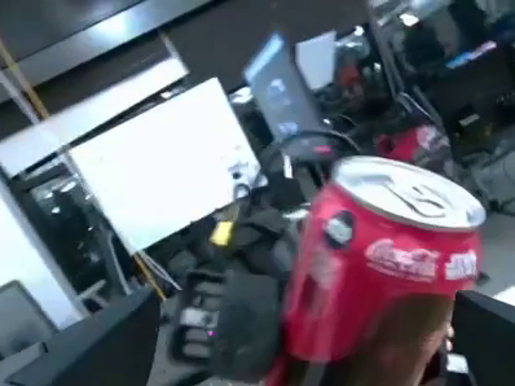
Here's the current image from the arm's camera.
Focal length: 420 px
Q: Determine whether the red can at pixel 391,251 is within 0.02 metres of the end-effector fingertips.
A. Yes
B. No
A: B
